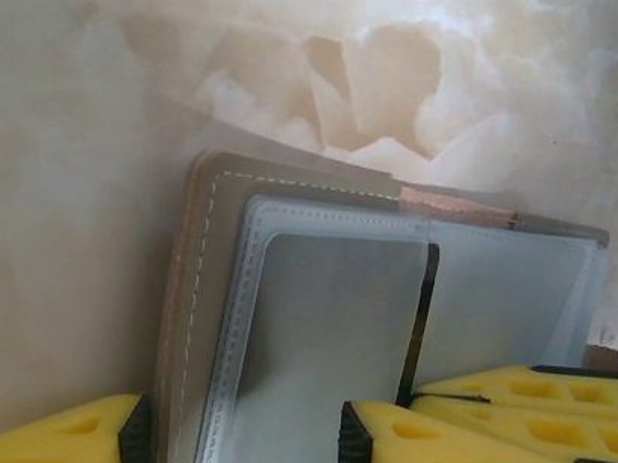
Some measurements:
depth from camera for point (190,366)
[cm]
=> The depth is 9.3 cm.
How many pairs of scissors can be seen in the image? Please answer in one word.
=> Zero
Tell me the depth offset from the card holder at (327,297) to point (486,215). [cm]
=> The gap is 4.3 cm.
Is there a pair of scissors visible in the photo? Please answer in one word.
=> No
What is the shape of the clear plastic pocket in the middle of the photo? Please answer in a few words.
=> Rectangular with rounded corners
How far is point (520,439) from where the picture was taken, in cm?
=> It's about 12.0 cm away.
